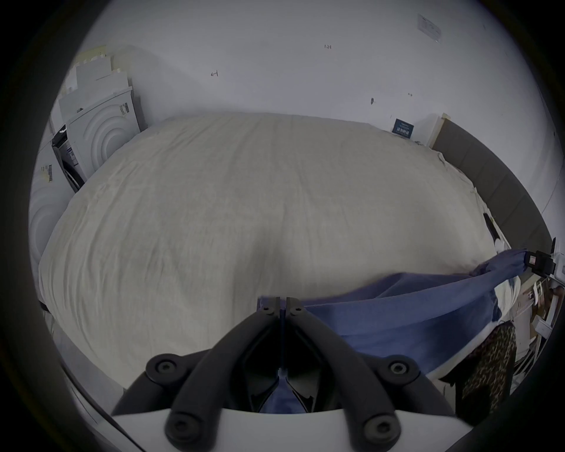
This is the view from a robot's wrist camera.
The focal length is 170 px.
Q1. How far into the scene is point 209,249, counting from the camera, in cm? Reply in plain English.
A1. Relative to the camera, point 209,249 sits at a depth of 25.1 cm.

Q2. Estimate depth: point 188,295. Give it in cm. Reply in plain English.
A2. Point 188,295 appears at a camera distance of 20.2 cm.

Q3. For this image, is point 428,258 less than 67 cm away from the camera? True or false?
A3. True.

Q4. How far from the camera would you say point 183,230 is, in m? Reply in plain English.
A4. From the lens, point 183,230 is about 0.269 m away.

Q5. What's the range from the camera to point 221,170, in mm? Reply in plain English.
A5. Looking through the camera, point 221,170 is about 381 mm away.

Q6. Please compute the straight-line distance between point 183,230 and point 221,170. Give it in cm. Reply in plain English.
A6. The distance of point 183,230 from point 221,170 is about 18.6 cm.

